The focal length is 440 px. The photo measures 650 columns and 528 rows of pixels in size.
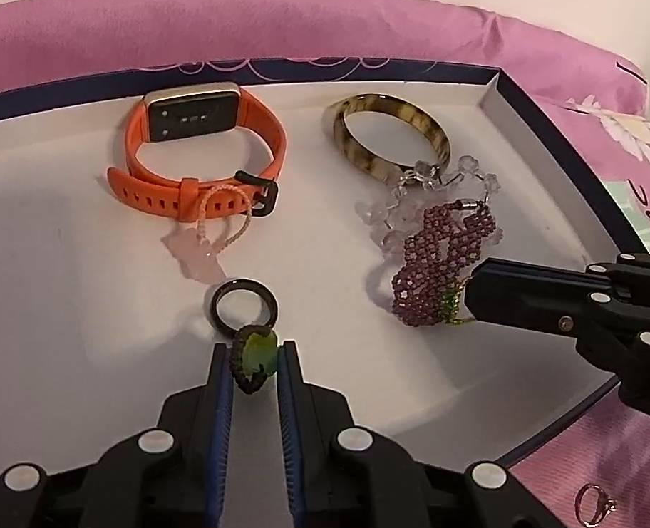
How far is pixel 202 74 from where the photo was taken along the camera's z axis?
0.573 feet

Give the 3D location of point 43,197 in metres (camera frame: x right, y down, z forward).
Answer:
(-0.109, -0.026, 0.145)

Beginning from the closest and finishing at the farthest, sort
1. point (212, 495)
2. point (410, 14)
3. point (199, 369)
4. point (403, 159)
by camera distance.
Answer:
point (212, 495)
point (199, 369)
point (403, 159)
point (410, 14)

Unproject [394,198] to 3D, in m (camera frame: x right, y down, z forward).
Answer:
(0.030, -0.028, 0.187)

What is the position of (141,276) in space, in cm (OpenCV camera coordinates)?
(-6.2, 0.5, 14.0)

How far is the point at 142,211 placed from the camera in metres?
0.154

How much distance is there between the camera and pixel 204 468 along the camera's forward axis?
0.074 meters

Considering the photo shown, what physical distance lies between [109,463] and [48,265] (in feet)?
0.309

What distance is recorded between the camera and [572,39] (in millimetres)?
357

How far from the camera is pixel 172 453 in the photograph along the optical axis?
73mm

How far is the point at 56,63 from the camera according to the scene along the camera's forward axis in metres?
0.189

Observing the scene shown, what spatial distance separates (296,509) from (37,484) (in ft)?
0.155

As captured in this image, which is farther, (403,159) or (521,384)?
(403,159)

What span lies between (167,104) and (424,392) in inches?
5.85

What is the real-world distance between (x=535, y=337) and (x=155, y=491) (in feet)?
0.528

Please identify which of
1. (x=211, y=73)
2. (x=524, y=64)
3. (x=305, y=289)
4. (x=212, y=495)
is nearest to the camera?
(x=212, y=495)

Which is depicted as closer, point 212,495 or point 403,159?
point 212,495

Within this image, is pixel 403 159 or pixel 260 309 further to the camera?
pixel 403 159

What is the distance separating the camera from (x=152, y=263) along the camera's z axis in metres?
0.144

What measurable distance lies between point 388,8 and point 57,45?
0.211 m

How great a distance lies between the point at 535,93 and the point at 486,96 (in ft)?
0.495

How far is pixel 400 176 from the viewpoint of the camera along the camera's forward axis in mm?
191

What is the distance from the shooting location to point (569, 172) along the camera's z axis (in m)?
0.222
